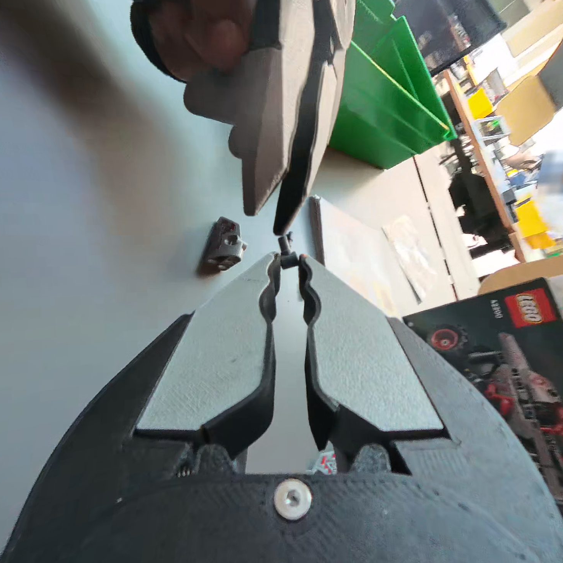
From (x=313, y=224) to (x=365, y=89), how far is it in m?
0.133

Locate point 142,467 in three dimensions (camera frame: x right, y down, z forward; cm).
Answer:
(-2.6, 3.5, 5.8)

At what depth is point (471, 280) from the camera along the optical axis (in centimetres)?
61.3

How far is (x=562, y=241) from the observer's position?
6.045 feet

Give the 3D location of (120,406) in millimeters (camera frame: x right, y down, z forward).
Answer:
(-35, 28, 69)

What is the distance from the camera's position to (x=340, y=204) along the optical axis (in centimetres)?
35.7

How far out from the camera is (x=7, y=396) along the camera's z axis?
0.404 feet

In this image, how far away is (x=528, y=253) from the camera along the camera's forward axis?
1.581 meters

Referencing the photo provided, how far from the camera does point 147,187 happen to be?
0.647ft

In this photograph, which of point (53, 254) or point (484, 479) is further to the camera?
point (53, 254)

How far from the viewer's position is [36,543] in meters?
0.048

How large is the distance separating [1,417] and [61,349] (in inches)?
1.19

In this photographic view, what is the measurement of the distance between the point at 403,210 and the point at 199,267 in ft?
1.288

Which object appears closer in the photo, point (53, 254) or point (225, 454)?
point (225, 454)

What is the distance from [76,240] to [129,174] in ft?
0.184

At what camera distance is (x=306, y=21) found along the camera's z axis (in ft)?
0.453

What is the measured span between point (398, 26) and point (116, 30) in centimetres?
43.0

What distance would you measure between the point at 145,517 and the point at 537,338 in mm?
320

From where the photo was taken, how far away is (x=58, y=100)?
0.588 ft

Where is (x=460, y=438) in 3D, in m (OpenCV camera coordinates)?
(0.036, 0.032, 0.061)
